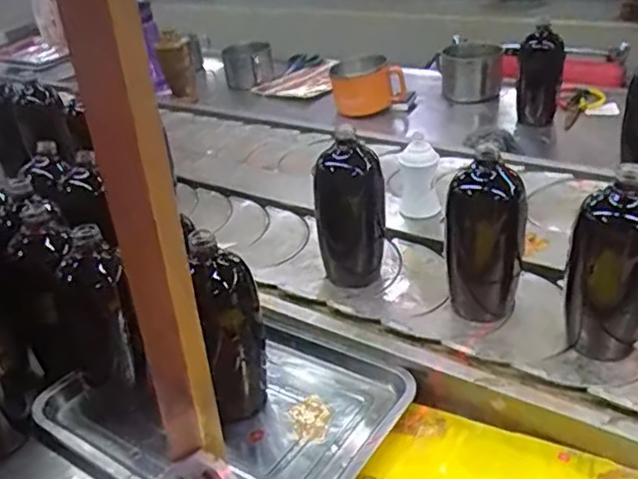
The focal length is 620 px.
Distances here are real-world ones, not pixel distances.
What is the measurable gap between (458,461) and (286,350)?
0.759 feet

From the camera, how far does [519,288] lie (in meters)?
0.755

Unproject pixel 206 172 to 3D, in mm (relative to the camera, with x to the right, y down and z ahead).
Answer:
(-215, -127, 1186)

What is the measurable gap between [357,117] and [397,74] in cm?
13.1

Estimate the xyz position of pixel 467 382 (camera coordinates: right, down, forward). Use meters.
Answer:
(0.150, 0.144, 0.626)

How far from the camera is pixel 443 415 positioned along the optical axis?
2.088ft

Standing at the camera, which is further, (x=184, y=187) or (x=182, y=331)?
(x=184, y=187)

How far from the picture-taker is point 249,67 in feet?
5.608

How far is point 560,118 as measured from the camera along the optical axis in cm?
130.3

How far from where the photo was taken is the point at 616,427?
1.862ft

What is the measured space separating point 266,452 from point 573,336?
352mm

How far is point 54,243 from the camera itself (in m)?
0.657

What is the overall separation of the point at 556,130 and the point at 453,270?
27.48 inches

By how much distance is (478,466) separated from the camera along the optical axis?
57.1 cm

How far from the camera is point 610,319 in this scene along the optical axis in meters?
0.637

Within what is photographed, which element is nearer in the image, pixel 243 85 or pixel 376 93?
pixel 376 93

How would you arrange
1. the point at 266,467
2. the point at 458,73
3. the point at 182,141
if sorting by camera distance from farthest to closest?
the point at 458,73
the point at 182,141
the point at 266,467

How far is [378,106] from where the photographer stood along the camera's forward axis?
143.0 cm

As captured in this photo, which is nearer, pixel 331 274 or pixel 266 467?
pixel 266 467

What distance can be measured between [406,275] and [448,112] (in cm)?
78.6

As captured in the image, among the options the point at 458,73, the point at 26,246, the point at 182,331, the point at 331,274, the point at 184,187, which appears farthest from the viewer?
the point at 458,73

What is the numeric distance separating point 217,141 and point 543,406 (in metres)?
0.914

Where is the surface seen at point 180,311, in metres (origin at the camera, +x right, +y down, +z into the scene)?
(-0.087, 0.045, 0.391)
